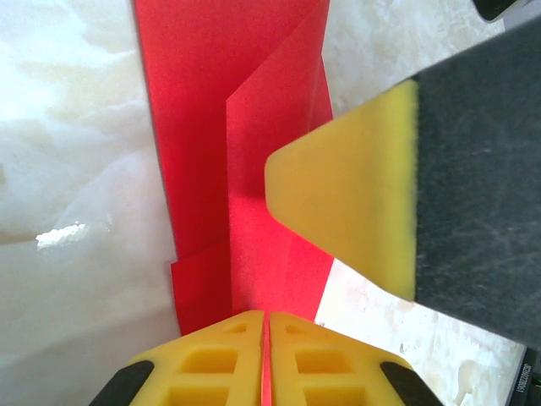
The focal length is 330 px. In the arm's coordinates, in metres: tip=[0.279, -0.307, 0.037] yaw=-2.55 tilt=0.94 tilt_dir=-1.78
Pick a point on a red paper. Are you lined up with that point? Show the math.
Red paper: pixel (233, 67)
Going straight down, the gripper lands at: (224, 317)
Error right in the picture ≈ 0.003 m
Error up in the picture ≈ 0.088 m
Picture right, in the arm's axes = (cos(yaw), sin(yaw)) = (cos(-2.55), sin(-2.55)) = (-0.830, -0.558)
Picture up, in the arm's axes = (-sin(yaw), cos(yaw)) = (0.558, -0.830)
Move = error right × picture right + error up × picture up = 0.003 × (-0.830, -0.558) + 0.088 × (0.558, -0.830) = (0.047, -0.075) m
New position = tip + move = (0.279, -0.307) + (0.047, -0.075) = (0.326, -0.382) m
Length of the move = √(0.047² + (-0.075)²) = 0.089 m
Lined up (within 0.02 m)? 0.089 ≥ 0.02, so no
